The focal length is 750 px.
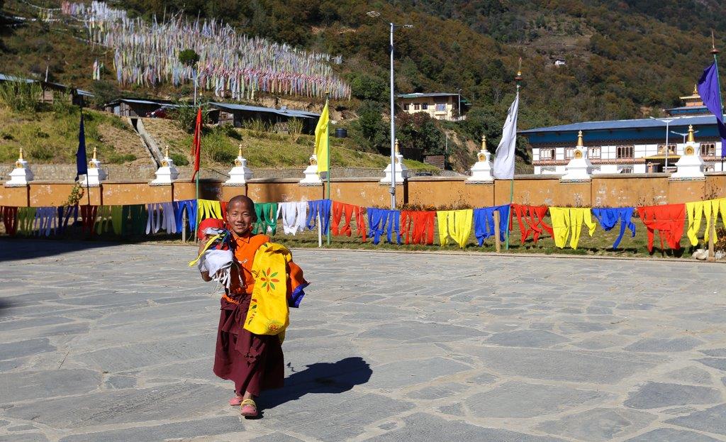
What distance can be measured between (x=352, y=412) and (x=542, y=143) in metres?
61.4

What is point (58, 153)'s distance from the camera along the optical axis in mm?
45500

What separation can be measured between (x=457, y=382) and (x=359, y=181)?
24245mm

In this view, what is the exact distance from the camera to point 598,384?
6211mm

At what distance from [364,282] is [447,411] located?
7.77 m

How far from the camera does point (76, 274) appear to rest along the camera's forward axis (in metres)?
14.9

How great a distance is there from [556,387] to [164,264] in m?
12.5

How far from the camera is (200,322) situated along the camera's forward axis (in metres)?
9.11

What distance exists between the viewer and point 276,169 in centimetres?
4766

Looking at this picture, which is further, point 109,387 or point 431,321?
point 431,321

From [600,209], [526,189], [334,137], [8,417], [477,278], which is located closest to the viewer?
[8,417]

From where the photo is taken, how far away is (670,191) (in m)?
25.8

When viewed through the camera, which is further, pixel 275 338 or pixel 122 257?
pixel 122 257

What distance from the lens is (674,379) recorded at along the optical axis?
633 centimetres

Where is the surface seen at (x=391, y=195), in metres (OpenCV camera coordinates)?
(1.08, -0.98, 28.86)

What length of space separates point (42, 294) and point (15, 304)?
1.06 meters

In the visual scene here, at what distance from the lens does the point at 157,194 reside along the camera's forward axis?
107 feet

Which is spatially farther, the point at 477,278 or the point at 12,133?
the point at 12,133

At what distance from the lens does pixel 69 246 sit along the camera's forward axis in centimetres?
2353

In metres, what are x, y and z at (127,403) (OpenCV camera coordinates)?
(-1.81, 1.40, 5.77)

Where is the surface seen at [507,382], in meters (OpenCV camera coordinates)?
(1.22, 1.35, 6.30)

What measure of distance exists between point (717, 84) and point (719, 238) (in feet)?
12.1

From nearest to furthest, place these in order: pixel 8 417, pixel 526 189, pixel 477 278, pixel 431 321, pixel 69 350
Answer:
pixel 8 417
pixel 69 350
pixel 431 321
pixel 477 278
pixel 526 189
